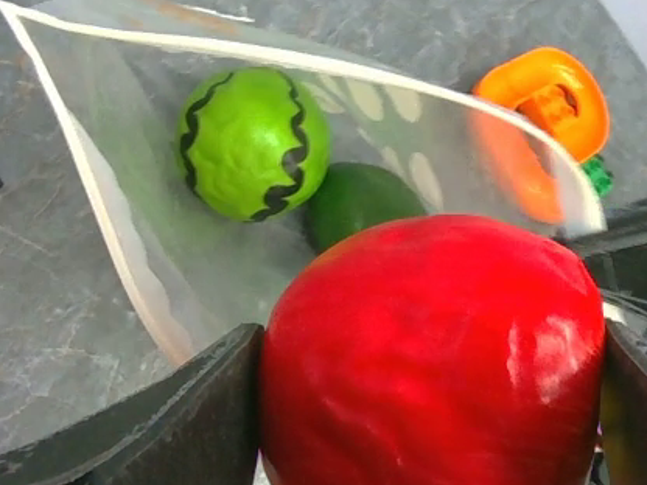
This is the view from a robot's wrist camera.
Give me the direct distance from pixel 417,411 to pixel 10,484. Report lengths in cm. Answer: 6.1 centimetres or so.
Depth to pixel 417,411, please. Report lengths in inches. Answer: That's 4.4 inches.
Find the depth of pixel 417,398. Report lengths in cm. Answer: 11.2 centimetres.
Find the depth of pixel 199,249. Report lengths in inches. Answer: 14.7 inches from the camera.
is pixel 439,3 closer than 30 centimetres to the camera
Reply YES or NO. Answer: NO
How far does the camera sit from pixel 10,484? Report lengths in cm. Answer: That's 7.3 centimetres.
